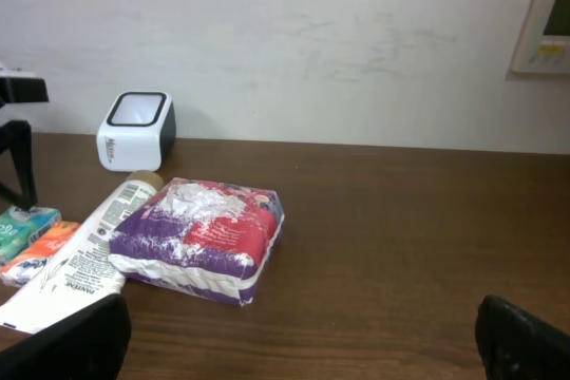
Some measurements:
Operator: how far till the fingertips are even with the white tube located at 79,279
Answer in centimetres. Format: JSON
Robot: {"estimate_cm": 14.7}
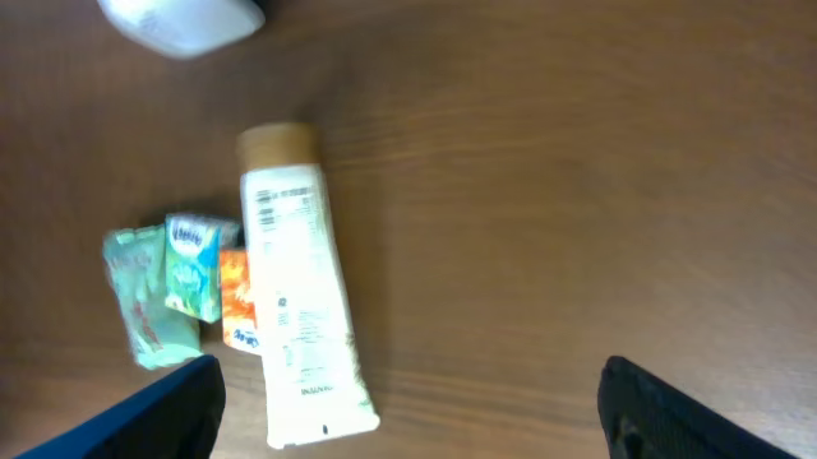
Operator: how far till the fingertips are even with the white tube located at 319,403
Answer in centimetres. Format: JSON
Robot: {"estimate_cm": 12.8}
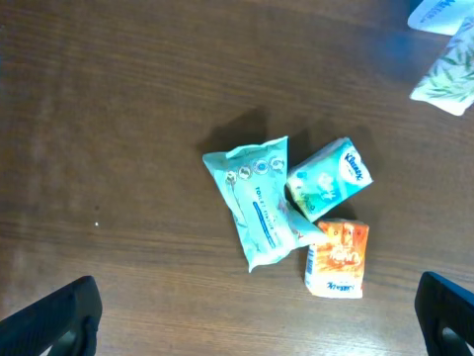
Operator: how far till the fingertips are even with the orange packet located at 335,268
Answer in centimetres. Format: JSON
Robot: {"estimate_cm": 17.1}
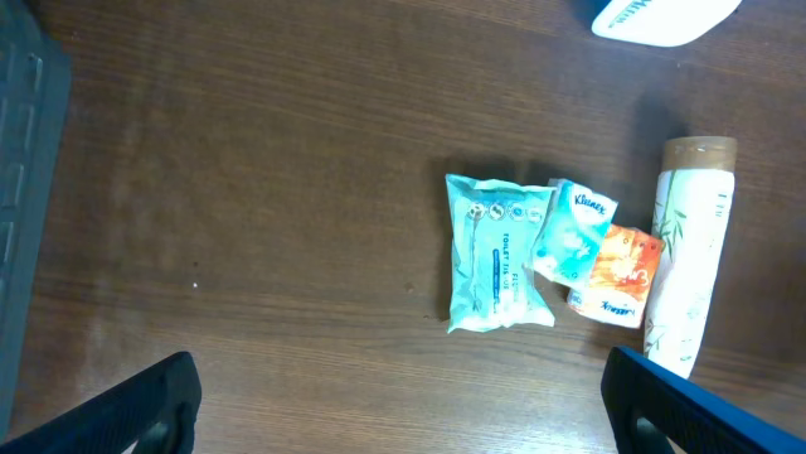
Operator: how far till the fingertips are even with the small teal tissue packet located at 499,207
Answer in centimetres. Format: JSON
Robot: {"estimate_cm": 21.0}
